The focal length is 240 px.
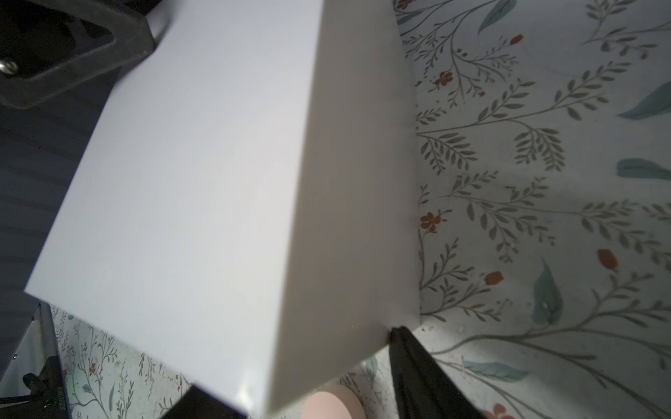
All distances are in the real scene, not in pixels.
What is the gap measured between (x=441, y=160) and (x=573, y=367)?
12.7 cm

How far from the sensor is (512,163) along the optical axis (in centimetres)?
15.4

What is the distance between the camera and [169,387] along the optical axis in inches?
9.82

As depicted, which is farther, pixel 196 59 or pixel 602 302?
pixel 602 302

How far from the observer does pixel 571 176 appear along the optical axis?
13.7cm

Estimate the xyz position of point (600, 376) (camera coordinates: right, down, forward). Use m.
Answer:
(0.130, 0.076, 0.111)

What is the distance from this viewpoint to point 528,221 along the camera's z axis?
141 mm

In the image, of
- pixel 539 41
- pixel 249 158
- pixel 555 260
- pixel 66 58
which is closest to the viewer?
pixel 249 158

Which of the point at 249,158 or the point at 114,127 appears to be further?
the point at 114,127

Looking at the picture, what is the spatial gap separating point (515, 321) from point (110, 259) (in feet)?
0.624

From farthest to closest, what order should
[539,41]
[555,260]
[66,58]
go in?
[539,41], [555,260], [66,58]

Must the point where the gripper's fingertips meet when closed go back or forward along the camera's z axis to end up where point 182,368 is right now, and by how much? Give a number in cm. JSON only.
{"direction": "back", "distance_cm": 4.0}

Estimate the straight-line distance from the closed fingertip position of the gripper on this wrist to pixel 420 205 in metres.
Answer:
0.118

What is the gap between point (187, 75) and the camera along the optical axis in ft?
0.297

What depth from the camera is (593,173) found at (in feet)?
0.436

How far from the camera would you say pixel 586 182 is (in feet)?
0.437

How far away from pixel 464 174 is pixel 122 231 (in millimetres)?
190

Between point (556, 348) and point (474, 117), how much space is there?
0.461 ft

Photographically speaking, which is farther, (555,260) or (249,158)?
(555,260)

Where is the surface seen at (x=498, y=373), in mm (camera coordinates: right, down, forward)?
(95, 86, 128)

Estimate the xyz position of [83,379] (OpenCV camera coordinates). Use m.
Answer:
(-0.350, 0.236, 0.339)

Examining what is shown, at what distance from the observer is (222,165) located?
0.203 ft

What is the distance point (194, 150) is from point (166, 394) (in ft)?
0.977

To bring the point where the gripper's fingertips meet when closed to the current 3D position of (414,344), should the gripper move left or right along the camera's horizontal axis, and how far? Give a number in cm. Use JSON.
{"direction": "right", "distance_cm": 3.0}

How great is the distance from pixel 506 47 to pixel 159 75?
23.0cm

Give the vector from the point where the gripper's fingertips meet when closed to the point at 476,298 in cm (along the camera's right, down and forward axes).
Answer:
(9.2, 0.2, 4.7)

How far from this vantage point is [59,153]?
486 millimetres
